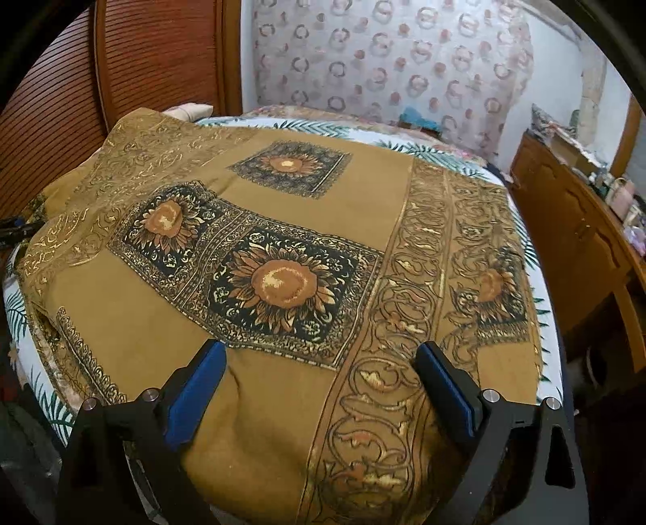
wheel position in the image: Not in the image.
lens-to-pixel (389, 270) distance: 163 millimetres.
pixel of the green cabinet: Not in frame.
